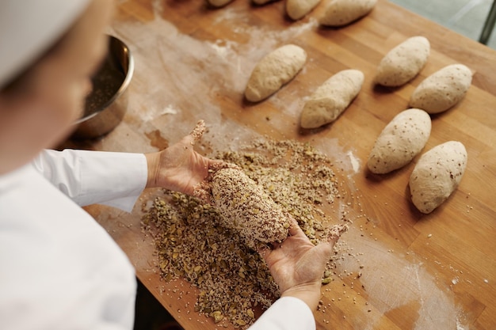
How far into the scene is the stainless steel bowl at <107, 93>, counting from the camera? Roughly is fine.
Answer:
4 ft
Tell me the distance from the camera to the dough roll with seed coating at <248, 208>. Roughly is fine.
Answer:
4 ft
What depth would a depth sensor at the camera report for pixel <451, 130>? Roughly is fine.
Answer:
4 ft
